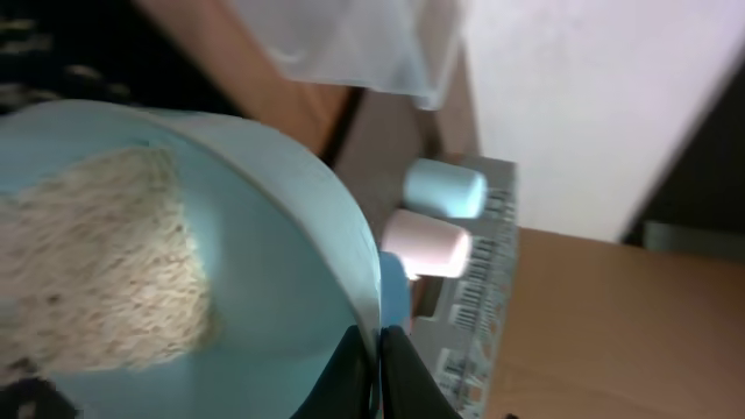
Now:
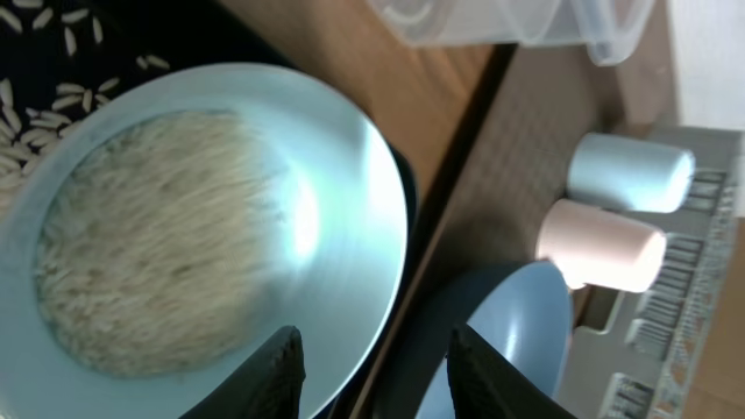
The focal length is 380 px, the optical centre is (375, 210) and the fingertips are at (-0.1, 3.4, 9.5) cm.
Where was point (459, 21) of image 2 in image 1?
[327, 67]
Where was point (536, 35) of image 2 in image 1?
[380, 84]
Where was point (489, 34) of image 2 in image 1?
[348, 79]
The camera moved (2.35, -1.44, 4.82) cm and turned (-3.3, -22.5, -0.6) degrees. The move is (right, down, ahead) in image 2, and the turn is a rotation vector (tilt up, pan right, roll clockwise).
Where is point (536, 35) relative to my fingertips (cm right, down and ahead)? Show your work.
Same point in image 1: (380, 84)
Lens distortion: small, but the parallax is too slight for a reliable depth
Depth ≈ 14.1 cm
Right of the camera = (x - centre x) × depth / focal length = (536 - 375) × 14.1 / 380 = 6.0 cm
Down from the camera = (y - centre y) × depth / focal length = (35 - 210) × 14.1 / 380 = -6.5 cm
Offset = (right, down, depth) - fingertips = (6.0, -6.5, 14.1) - (-0.1, 3.4, 9.5) = (6.1, -9.9, 4.6) cm
Would the fingertips close on that exact spot? no
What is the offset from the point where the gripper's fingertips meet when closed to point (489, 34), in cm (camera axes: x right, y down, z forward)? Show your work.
Same point in image 1: (348, 79)
Lens distortion: small, but the parallax is too slight for a reliable depth
Depth ≈ 15.6 cm
Right of the camera = (x - centre x) × depth / focal length = (489 - 375) × 15.6 / 380 = 4.7 cm
Down from the camera = (y - centre y) × depth / focal length = (34 - 210) × 15.6 / 380 = -7.2 cm
Offset = (right, down, depth) - fingertips = (4.7, -7.2, 15.6) - (-0.1, 3.4, 9.5) = (4.8, -10.6, 6.1) cm
Would the fingertips close on that exact spot? no
